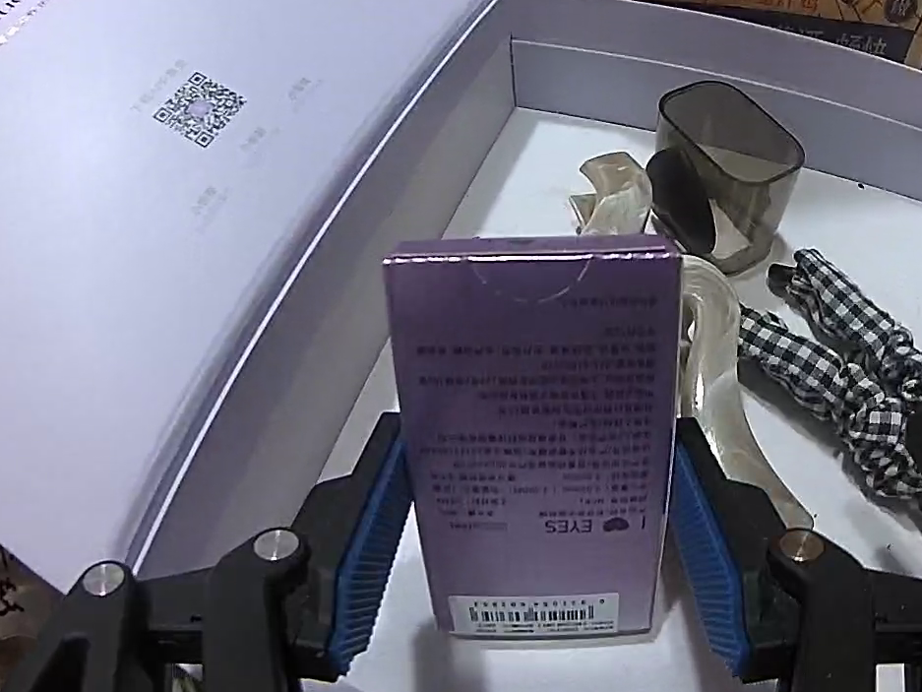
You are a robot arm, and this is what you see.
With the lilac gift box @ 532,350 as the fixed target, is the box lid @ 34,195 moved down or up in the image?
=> down
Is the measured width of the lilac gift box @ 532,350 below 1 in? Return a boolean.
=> False
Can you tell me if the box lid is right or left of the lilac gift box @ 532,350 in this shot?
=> left
